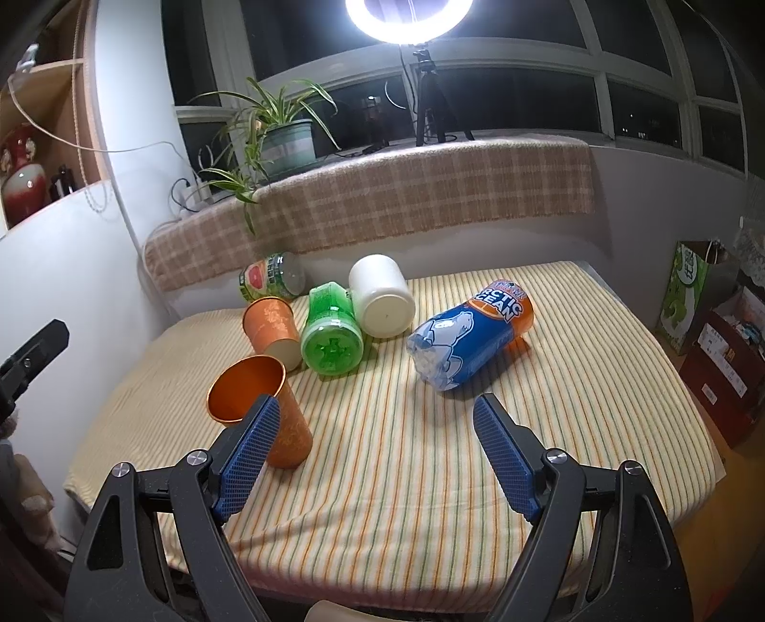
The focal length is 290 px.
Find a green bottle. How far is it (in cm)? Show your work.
Position in the image: (330, 339)
Edges: (300, 340), (355, 321)
Size in the image = sqrt((355 - 300)^2 + (340 - 321)^2) = 58 px
Physical size ≈ 5.9 cm
Depth = focal length * physical size / size in the image = 290 * 5.9 / 58 = 29.5 cm
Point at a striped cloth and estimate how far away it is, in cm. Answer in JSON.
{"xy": [394, 515], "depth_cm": 17.7}
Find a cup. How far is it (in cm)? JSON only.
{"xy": [269, 327], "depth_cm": 32.1}
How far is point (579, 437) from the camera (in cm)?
18.3
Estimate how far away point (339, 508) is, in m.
0.18
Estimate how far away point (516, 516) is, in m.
0.15
